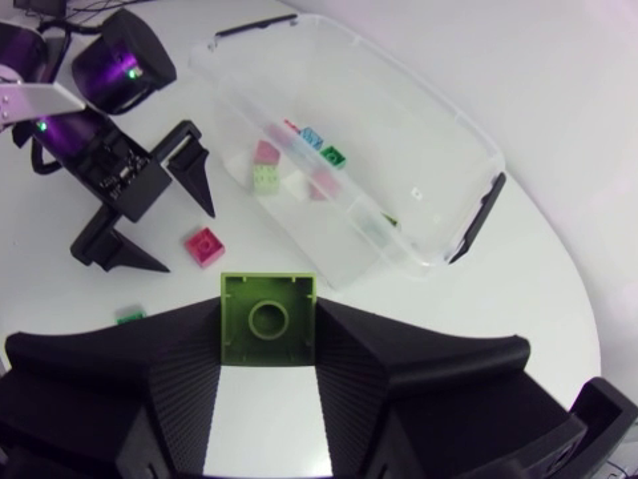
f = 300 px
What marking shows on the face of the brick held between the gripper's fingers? A round ring
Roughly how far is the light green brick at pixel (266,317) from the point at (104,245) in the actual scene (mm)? About 196 mm
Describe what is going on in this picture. A black gripper in the foreground holds a green toy brick above a white round table. A clear plastic container with several small colored bricks sits on the table, and a few more bricks lie outside it. Another black robot gripper reaches in from the left.
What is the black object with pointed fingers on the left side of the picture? It is another robot arm's gripper.
